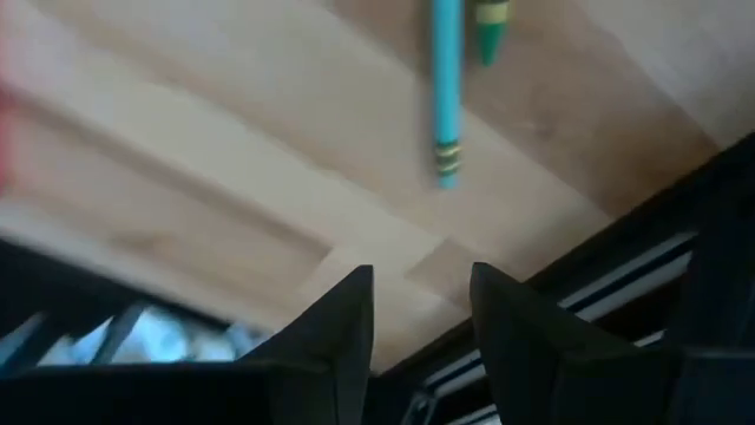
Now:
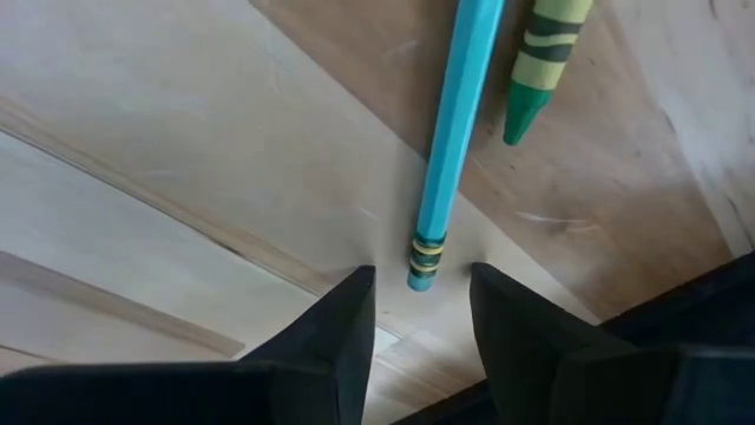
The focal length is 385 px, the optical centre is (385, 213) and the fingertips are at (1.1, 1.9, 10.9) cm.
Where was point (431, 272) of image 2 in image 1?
[453, 170]
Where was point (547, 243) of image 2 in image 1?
[542, 146]
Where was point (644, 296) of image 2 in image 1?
[649, 191]
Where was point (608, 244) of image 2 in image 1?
[597, 146]
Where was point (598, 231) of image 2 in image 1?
[584, 133]
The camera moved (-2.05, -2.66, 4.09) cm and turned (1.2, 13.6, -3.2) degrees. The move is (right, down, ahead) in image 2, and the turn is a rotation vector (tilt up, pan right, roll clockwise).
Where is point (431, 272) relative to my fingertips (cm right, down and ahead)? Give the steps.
Same point in image 1: (453, 170)
Lens distortion: small
With the camera's turn undone = (453, 170) rotated by (-1.2, -13.6, 3.2) degrees = (363, 180)
Parallax in y = 180 − 272 = -92 px
Pixels from centre = 180 − 213 = -33 px
Depth = (focal length × move down − pixels from centre × move ahead) ÷ parallax = (385 × (-2.66) − (-33) × 4.09) ÷ (-92) = (-1024.1 − (-134.97)) ÷ (-92) = -889.13 ÷ (-92) = 9.7 cm
Right of the camera = (x − centre x) × depth ÷ focal length = (431 − 385) × 9.7 ÷ 385 = 1.2 cm
Down from the camera = (y − centre y) × depth ÷ focal length = (272 − 213) × 9.7 ÷ 385 = 1.5 cm
Offset = (right, down, depth) − fingertips = (1.2, 1.5, 9.7) − (1.1, 1.9, 10.9) = (0.1, -0.4, -1.2) cm
Between the fingers? yes
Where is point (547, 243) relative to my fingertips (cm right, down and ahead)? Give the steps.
Same point in image 1: (542, 146)
Lens distortion: small
With the camera's turn undone = (542, 146) rotated by (-1.2, -13.6, 3.2) degrees = (446, 164)
Parallax in x = 446 − 547 = -101 px
Pixels from centre = 446 − 385 = 61 px
Depth = (focal length × move right − pixels from centre × move ahead) ÷ parallax = (385 × (-2.05) − 61 × 4.09) ÷ (-101) = (-789.25 − 249.49) ÷ (-101) = -1038.74 ÷ (-101) = 10.3 cm
Right of the camera = (x − centre x) × depth ÷ focal length = (547 − 385) × 10.3 ÷ 385 = 4.3 cm
Down from the camera = (y − centre y) × depth ÷ focal length = (243 − 213) × 10.3 ÷ 385 = 0.8 cm
Offset = (right, down, depth) − fingertips = (4.3, 0.8, 10.3) − (1.1, 1.9, 10.9) = (3.2, -1.1, -0.6) cm
Between the fingers? maybe
